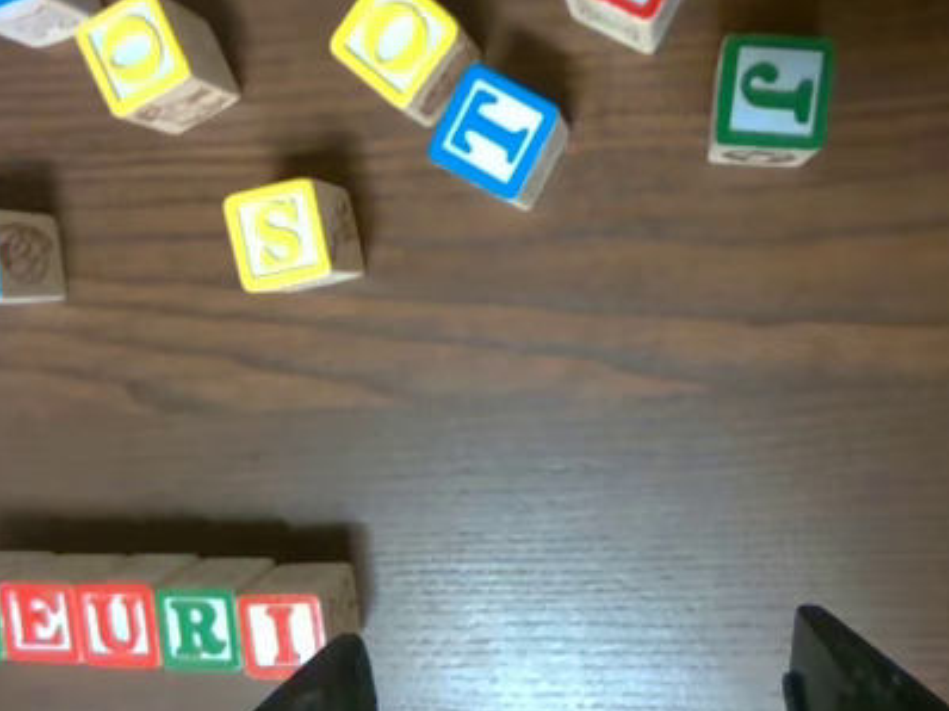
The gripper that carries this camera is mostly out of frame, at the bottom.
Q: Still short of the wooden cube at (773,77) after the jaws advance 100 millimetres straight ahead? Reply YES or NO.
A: YES
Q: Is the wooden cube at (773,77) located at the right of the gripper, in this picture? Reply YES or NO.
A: YES
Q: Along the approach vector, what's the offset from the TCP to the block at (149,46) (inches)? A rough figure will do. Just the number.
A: 7
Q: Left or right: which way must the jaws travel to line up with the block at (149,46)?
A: left
